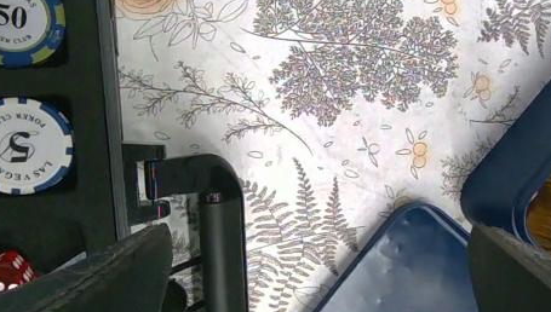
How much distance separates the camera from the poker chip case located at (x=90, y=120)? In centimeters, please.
22.7cm

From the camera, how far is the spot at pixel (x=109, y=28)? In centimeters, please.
22.5cm

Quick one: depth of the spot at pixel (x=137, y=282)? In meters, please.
0.124m

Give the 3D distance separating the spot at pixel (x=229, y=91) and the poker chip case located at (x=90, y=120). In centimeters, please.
8.6cm

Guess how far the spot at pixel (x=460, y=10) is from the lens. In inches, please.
12.6in

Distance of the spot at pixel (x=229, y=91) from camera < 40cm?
yes

